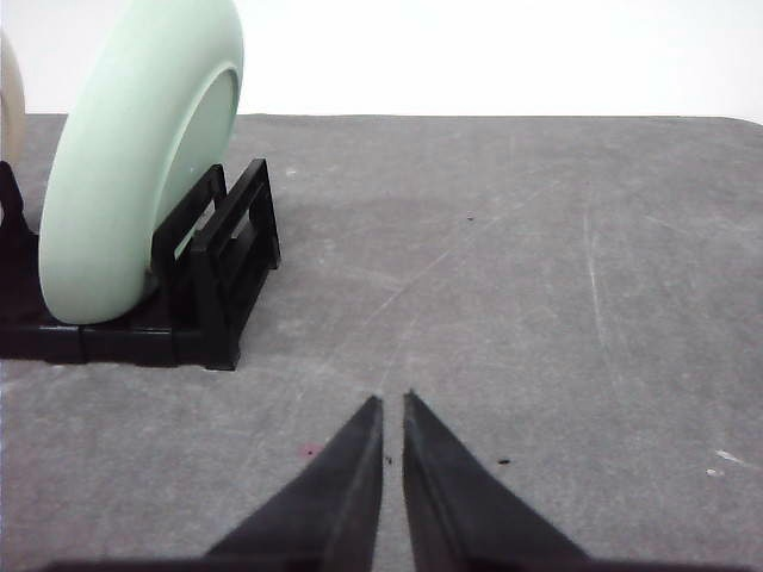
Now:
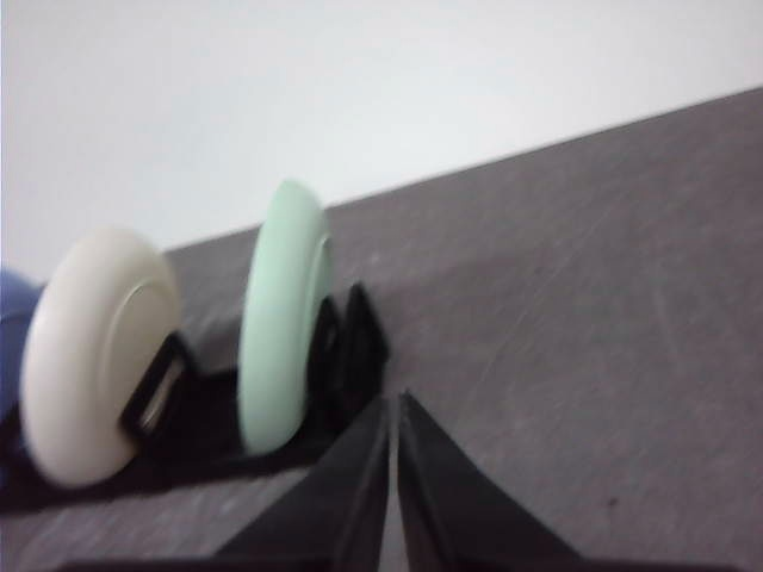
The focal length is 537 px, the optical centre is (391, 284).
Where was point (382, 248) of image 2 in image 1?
[302, 164]
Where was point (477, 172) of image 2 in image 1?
[426, 122]
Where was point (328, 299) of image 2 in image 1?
[218, 170]
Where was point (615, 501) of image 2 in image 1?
[508, 461]
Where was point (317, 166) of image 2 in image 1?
[252, 64]
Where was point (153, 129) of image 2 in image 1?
out of view
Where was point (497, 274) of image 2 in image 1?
[424, 214]
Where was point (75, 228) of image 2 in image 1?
out of view
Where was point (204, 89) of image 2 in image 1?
out of view
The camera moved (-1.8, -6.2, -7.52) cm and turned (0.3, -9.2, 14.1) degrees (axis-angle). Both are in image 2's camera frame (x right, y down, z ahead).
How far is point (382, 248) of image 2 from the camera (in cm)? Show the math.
Same point in image 1: (302, 164)
Lens distortion: small
Without the rotation = (302, 164) rotated by (-0.3, 9.2, -14.1) degrees = (363, 183)
Shift in y = 183 - 248 = -65 px
Pixels from centre = 183 - 284 = -101 px
Depth = (focal length × move down - pixels from centre × move ahead) / shift = (537 × (-6.2) - (-101) × (-7.52)) / (-65) = (-3329.4 - 759.52) / (-65) = -4088.92 / (-65) = 62.9 cm
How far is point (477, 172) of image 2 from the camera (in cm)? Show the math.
Same point in image 1: (426, 122)
Lens distortion: small
Without the rotation = (426, 122) rotated by (-0.3, 9.2, -14.1) degrees = (472, 108)
Shift in y = 108 - 172 = -64 px
Pixels from centre = 108 - 284 = -176 px
Depth = (focal length × move down - pixels from centre × move ahead) / shift = (537 × (-6.2) - (-176) × (-7.52)) / (-64) = (-3329.4 - 1323.52) / (-64) = -4652.92 / (-64) = 72.7 cm
